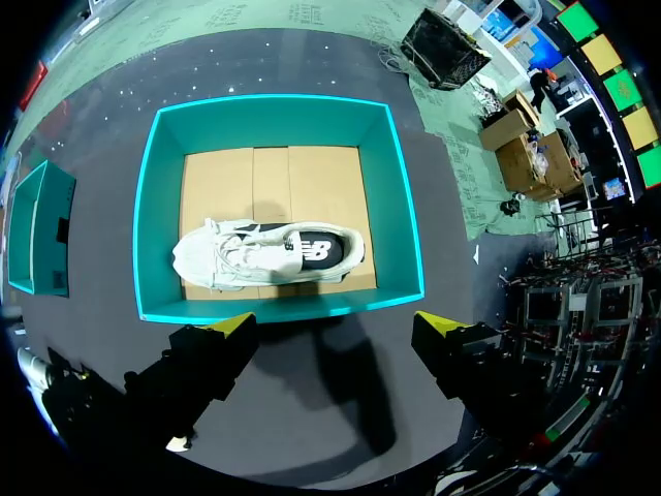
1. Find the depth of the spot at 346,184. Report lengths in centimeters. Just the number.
40.9
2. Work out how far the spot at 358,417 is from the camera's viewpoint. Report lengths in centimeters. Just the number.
34.6
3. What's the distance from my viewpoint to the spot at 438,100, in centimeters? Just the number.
165.1
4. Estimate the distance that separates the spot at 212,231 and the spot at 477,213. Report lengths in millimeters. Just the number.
1848
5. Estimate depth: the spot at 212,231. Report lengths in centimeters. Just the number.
26.7
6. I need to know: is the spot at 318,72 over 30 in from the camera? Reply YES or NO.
YES
